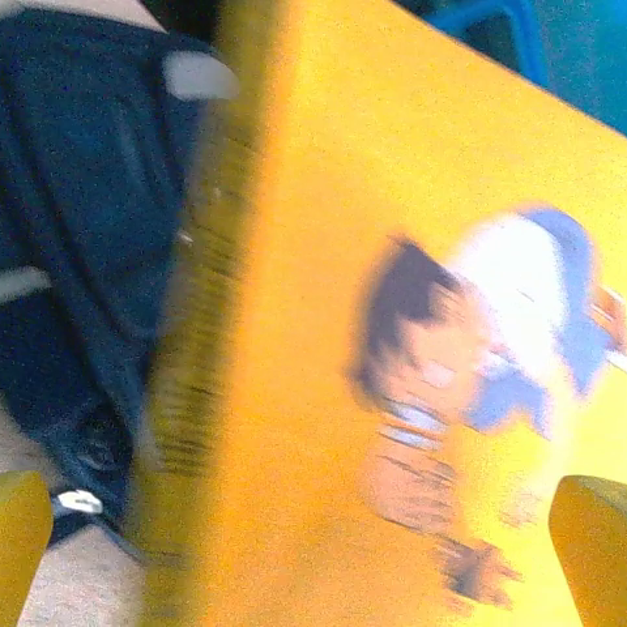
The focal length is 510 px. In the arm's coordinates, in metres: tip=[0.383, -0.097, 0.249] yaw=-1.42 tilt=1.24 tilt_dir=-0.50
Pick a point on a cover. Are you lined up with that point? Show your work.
Cover: pixel (422, 327)
Spot straight below the gripper: (298, 499)
Offset right in the picture ≈ 0.013 m
Offset up in the picture ≈ 0.033 m
Picture right, in the arm's axes = (cos(yaw), sin(yaw)) = (cos(-1.42), sin(-1.42)) = (0.150, -0.989)
Picture up, in the arm's axes = (-sin(yaw), cos(yaw)) = (0.989, 0.150)
Move = offset right × picture right + offset up × picture up = 0.013 × (0.150, -0.989) + 0.033 × (0.989, 0.150) = (0.035, -0.008) m
Goal = tip + move = (0.383, -0.097) + (0.035, -0.008) = (0.418, -0.105) m
Length of the move = √(0.035² + (-0.008)²) = 0.036 m
Lined up (within 0.02 m)? 0.036 ≥ 0.02, so no
